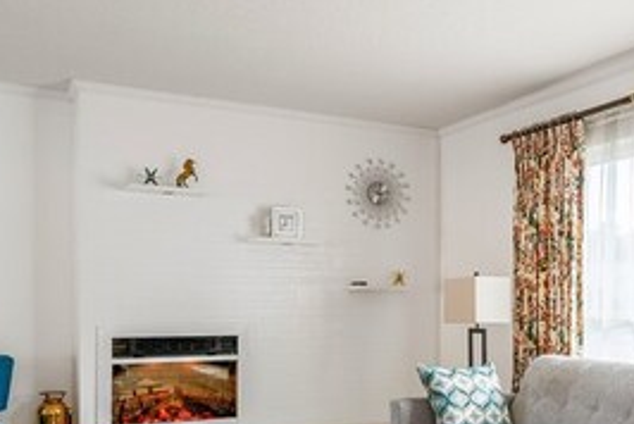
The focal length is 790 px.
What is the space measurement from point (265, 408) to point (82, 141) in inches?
82.2

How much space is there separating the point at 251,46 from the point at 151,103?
4.38 feet

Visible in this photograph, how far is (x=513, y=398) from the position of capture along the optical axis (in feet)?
14.0

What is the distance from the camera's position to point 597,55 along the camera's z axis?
4244 mm

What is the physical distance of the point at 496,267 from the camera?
5395mm

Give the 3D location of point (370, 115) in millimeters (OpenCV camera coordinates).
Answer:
(415, -686, 5895)

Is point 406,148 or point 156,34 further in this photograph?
point 406,148

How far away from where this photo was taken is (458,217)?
19.4 feet

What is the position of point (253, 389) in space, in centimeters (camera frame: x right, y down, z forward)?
(-42, 124, 553)

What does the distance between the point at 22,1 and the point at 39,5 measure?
0.07 meters

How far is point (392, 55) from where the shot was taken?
443 centimetres

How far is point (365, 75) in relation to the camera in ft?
15.9

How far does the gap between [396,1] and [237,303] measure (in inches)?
104

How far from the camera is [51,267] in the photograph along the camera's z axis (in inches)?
213

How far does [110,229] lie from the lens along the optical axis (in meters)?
5.33

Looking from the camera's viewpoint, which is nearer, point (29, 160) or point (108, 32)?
point (108, 32)

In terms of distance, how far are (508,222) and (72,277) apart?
2848 millimetres

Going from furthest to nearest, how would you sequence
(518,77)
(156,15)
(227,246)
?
(227,246)
(518,77)
(156,15)

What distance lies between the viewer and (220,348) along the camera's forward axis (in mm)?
5437

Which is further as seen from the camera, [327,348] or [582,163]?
[327,348]

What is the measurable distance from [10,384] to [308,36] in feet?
9.23

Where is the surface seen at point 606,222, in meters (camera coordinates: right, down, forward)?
(1.67, 0.05, 4.39)

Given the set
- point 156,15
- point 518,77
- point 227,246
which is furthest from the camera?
point 227,246
